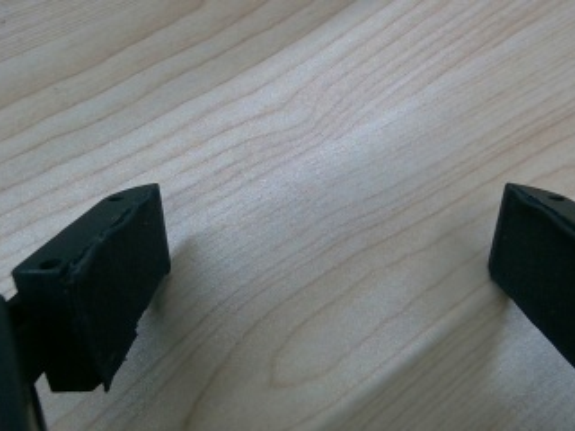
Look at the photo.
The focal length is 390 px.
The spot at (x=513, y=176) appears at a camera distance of 114 mm.
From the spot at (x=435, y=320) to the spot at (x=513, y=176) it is 51 mm.
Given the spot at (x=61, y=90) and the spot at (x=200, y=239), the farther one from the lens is the spot at (x=61, y=90).
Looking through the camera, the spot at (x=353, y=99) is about 126 mm away.
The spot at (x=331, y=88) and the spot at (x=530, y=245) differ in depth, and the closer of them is the spot at (x=530, y=245).
